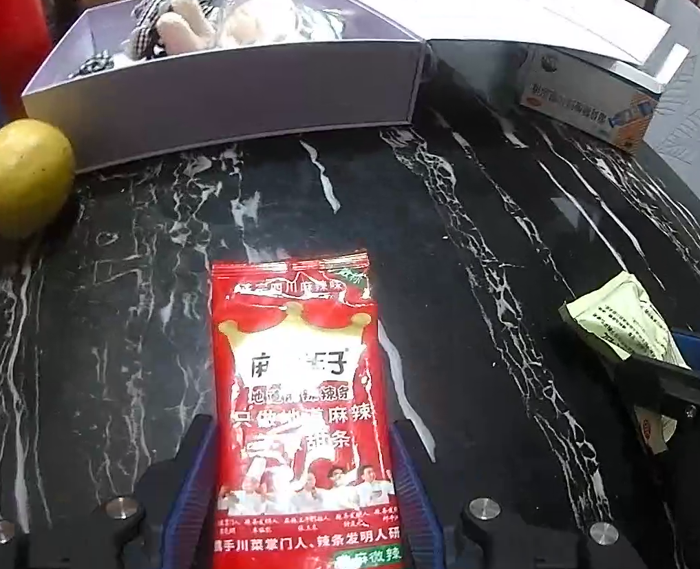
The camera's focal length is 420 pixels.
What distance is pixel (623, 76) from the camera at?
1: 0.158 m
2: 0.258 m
2: 0.258 m
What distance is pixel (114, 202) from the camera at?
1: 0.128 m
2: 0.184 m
2: 0.184 m
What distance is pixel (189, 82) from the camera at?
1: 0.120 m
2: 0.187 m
2: 0.187 m
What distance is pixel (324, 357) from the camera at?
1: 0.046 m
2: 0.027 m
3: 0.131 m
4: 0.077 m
3: 0.131 m
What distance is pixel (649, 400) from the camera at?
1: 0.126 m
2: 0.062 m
1: 0.126 m
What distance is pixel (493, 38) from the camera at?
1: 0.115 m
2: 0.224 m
2: 0.224 m
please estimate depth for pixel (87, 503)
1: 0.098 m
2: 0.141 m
1: 0.098 m
